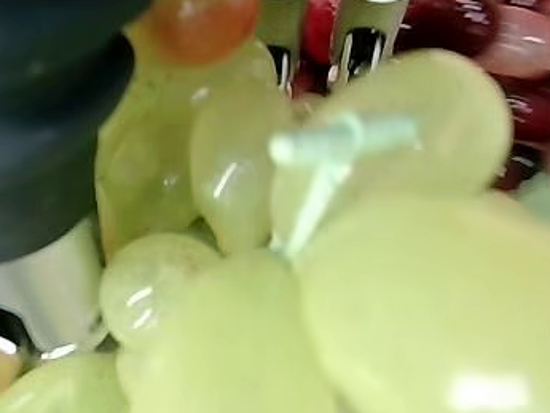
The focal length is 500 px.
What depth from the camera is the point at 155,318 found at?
85mm

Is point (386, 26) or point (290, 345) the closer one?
point (290, 345)

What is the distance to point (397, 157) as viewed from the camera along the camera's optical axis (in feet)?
0.274

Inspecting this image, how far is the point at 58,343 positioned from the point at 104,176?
0.033 metres

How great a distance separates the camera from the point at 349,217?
0.249ft

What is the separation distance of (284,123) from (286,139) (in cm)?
2.0

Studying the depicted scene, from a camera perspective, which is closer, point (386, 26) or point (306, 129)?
point (306, 129)

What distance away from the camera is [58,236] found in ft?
0.237

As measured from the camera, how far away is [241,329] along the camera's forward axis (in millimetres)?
73

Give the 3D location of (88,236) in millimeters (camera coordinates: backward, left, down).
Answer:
(-78, 30, 5)

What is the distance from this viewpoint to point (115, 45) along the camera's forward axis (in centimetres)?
6.3

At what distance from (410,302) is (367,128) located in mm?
29

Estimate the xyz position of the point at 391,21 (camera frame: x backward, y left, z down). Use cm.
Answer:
(-12.8, -2.8, -4.5)

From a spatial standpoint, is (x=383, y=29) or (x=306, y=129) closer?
(x=306, y=129)

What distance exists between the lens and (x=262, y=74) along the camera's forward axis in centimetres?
10.6

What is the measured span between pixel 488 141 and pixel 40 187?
0.074 meters

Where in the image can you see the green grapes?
(354, 321)

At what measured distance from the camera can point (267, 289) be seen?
0.077 m
